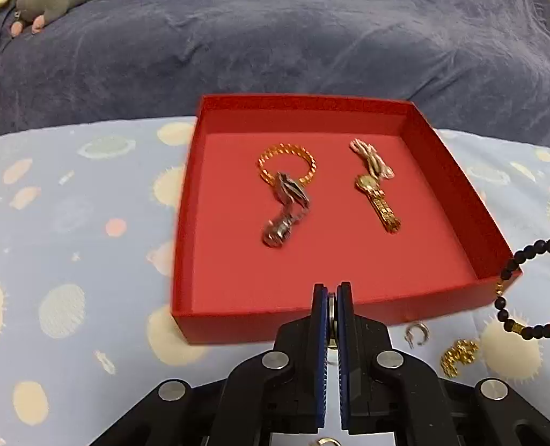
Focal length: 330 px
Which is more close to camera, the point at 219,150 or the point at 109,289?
the point at 109,289

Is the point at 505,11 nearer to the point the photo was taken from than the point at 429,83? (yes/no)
no

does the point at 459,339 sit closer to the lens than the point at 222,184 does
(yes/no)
yes

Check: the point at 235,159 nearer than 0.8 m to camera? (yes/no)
yes

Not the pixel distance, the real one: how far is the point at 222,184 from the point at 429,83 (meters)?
0.713 m

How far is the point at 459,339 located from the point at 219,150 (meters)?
0.287 m

